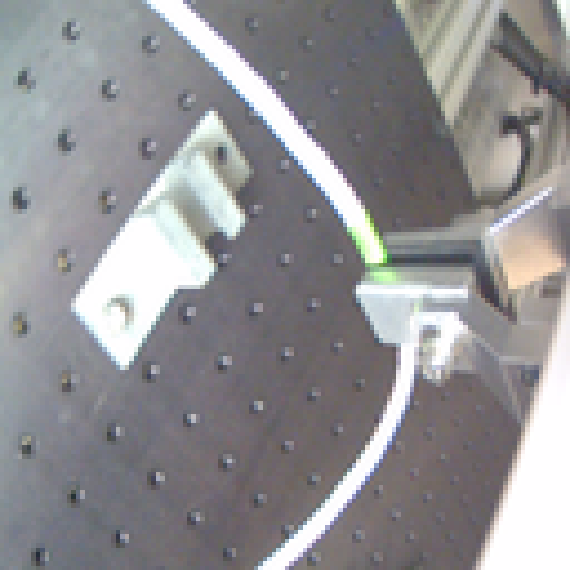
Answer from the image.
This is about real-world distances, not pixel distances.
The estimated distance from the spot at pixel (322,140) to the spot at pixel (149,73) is 9.4 cm.
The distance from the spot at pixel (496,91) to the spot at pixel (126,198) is 108.8 cm.
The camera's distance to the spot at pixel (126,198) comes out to 17.3 cm.
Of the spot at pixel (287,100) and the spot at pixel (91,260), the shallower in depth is the spot at pixel (91,260).
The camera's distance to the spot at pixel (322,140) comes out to 23.5 cm.
